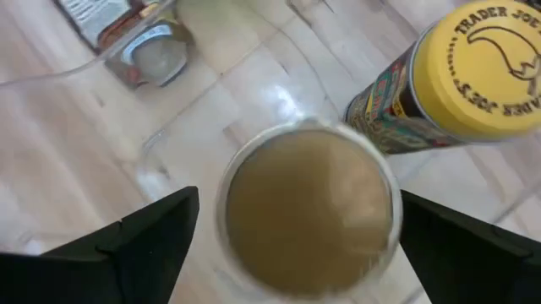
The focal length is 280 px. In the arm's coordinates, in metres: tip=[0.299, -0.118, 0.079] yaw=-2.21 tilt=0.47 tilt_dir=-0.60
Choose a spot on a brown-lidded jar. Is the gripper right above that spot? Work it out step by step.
Brown-lidded jar: pixel (308, 207)
Where the gripper would land: (297, 199)
Gap right in the picture ≈ 0.001 m
Gap up in the picture ≈ 0.000 m
Picture right, in the arm's axes = (cos(yaw), sin(yaw)) = (cos(-2.21), sin(-2.21)) = (-0.597, -0.803)
Picture up, in the arm's axes = (-sin(yaw), cos(yaw)) = (0.803, -0.597)
Move = gap right × picture right + gap up × picture up = 0.001 × (-0.597, -0.803) + 0.000 × (0.803, -0.597) = (-0.001, -0.001) m
Target = tip + move = (0.299, -0.118) + (-0.001, -0.001) = (0.298, -0.119) m
Distance to move = √((-0.001)² + (-0.001)²) = 0.001 m
Lined up (within 0.02 m)? 0.001 < 0.02, so yes
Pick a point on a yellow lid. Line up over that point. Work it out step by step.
Yellow lid: pixel (481, 72)
Where the gripper would land: (297, 199)
Gap right in the picture ≈ 0.059 m
Gap up in the picture ≈ 0.044 m
Picture right, in the arm's axes = (cos(yaw), sin(yaw)) = (cos(-2.21), sin(-2.21)) = (-0.597, -0.803)
Picture up, in the arm's axes = (-sin(yaw), cos(yaw)) = (0.803, -0.597)
Move = gap right × picture right + gap up × picture up = 0.059 × (-0.597, -0.803) + 0.044 × (0.803, -0.597) = (0.000, -0.074) m
Target = tip + move = (0.299, -0.118) + (0.000, -0.074) = (0.299, -0.192) m
Distance to move = √(0.000² + (-0.074)²) = 0.074 m
Lined up before the move (within 0.02 m)? 0.074 ≥ 0.02, so no
